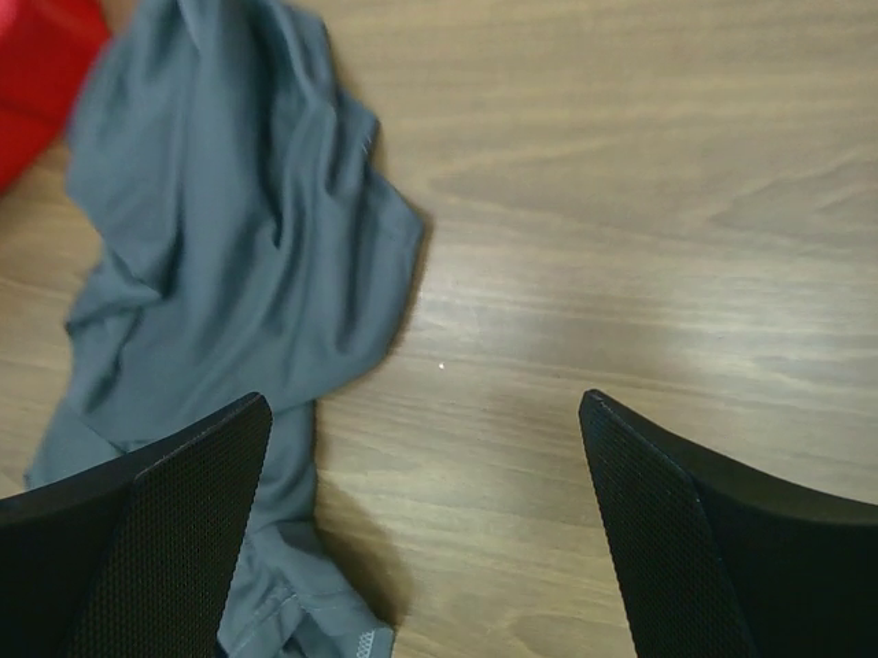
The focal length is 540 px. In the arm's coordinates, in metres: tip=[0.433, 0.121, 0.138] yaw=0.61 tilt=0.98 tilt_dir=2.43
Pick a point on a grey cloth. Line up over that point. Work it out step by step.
Grey cloth: at (254, 267)
Spot straight below the gripper: (514, 387)
Offset right in the image ≈ -0.138 m
Offset up in the image ≈ 0.065 m
Image right, in the arm's axes = (cos(yaw), sin(yaw)) = (cos(0.61), sin(0.61)) = (0.820, 0.573)
Image up, in the arm's axes = (-sin(yaw), cos(yaw)) = (-0.573, 0.820)
Move = offset right × image right + offset up × image up = -0.138 × (0.820, 0.573) + 0.065 × (-0.573, 0.820) = (-0.150, -0.026) m
Goal = tip + move = (0.433, 0.121) + (-0.150, -0.026) = (0.283, 0.095) m
Distance to move = √((-0.150)² + (-0.026)²) = 0.152 m
Lined up to begin with (within 0.02 m)? 0.152 ≥ 0.02, so no
